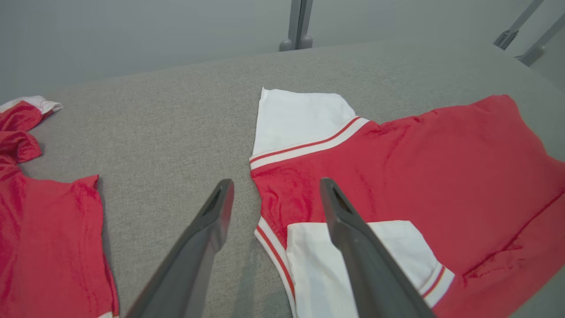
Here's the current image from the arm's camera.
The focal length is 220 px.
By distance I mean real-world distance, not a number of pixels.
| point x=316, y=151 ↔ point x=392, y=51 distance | 13 in. |
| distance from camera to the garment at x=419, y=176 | 10 in. |
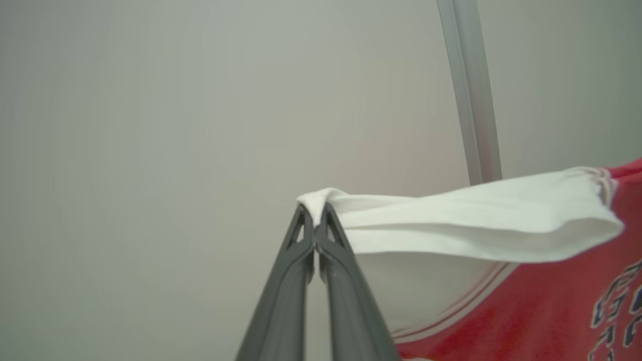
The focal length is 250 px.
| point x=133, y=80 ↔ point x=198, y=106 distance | 3 in. |
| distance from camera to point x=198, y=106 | 12 in. |
